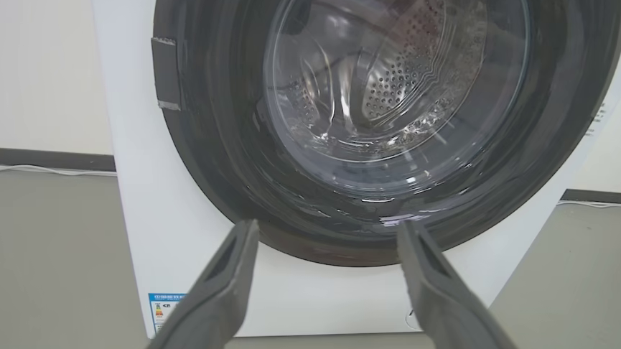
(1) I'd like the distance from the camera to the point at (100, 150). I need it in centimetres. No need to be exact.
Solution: 109 cm
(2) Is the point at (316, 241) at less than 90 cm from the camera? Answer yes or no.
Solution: yes
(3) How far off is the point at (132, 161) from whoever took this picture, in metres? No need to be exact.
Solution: 0.41 m
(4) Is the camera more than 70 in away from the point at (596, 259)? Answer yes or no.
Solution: no
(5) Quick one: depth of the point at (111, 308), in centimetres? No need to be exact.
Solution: 65 cm
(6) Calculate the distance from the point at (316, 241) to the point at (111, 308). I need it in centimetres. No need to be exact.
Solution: 45 cm
